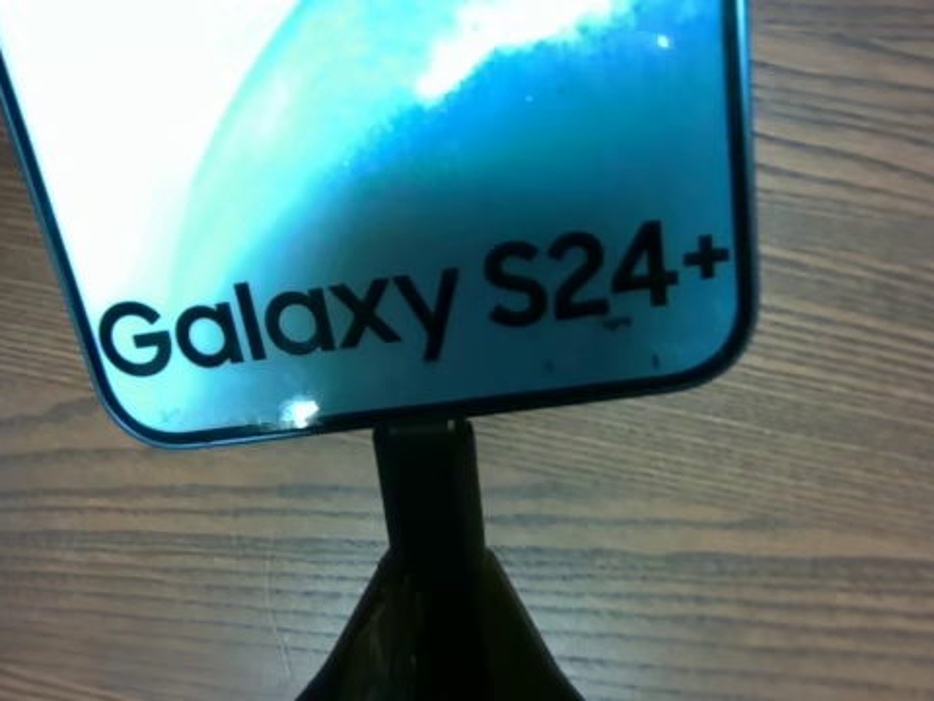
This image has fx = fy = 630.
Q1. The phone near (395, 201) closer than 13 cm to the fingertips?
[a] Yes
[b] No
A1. [a] Yes

